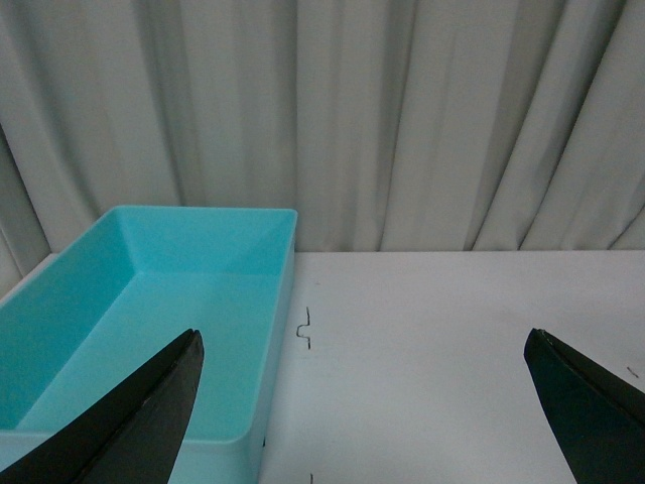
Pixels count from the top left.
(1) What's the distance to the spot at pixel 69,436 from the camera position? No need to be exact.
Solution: 6 centimeters
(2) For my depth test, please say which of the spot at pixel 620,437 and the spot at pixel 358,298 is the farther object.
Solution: the spot at pixel 358,298
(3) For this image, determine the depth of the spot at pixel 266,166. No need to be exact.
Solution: 52 centimeters
